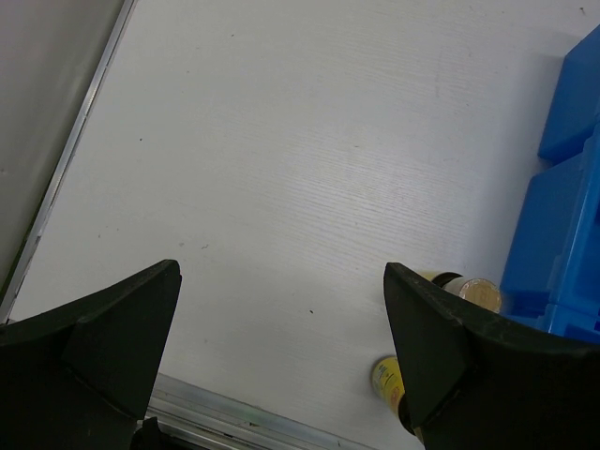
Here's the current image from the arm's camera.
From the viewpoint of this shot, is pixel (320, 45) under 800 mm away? Yes
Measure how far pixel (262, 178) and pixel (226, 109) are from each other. From pixel (262, 178) to pixel (226, 109) it is 92 mm.
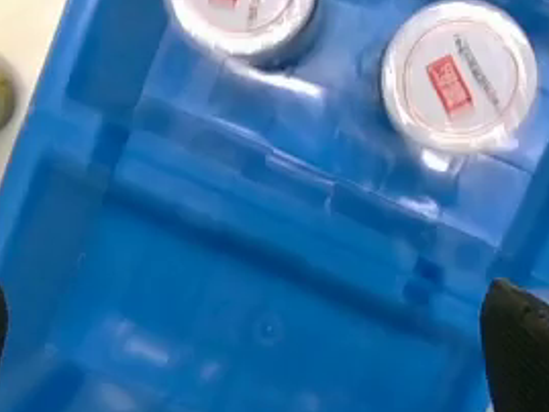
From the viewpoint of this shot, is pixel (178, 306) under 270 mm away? No
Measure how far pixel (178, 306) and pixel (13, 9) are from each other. From pixel (178, 306) to pixel (13, 9) it is 183 mm.
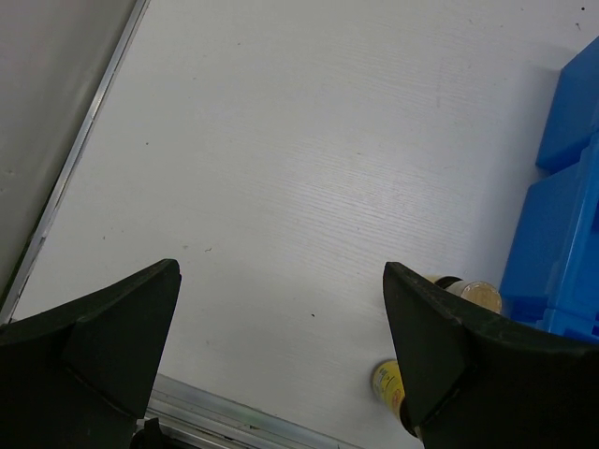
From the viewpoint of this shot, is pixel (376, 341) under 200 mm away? No
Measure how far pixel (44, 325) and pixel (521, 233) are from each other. From pixel (44, 325) to pixel (521, 233) it is 419 mm.
